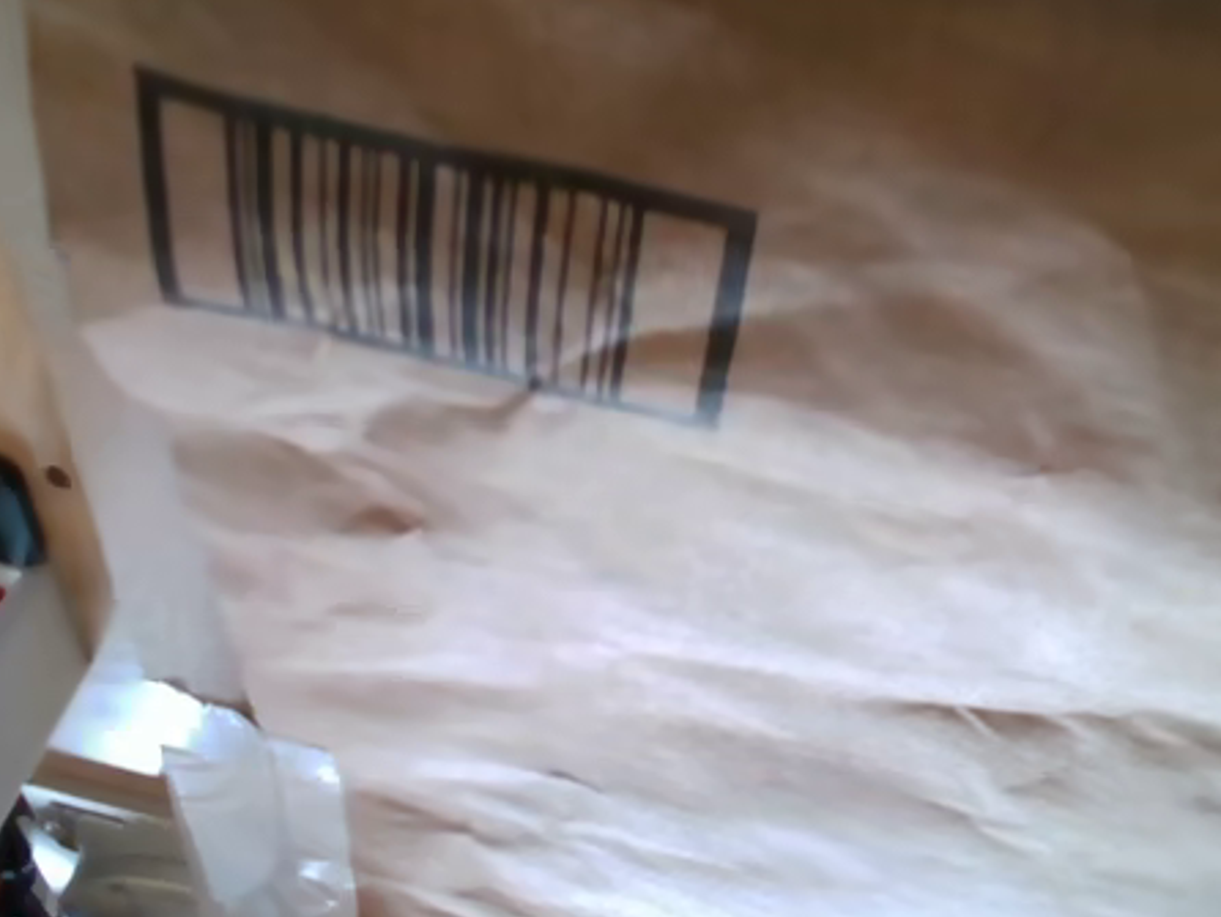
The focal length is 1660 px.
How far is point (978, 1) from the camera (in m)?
0.172
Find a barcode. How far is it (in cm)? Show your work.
Location: (442, 244)
Edge pixels: (140, 182), (740, 321)
Apparent span = √((740 − 140)² + (321 − 182)²) = 616 px
Actual span ≈ 7.7 cm
Distance = focal length × actual span ÷ apparent span = 1660 × 7.7 ÷ 616 = 20.8 cm
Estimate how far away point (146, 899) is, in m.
0.638
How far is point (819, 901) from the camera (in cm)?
36.7
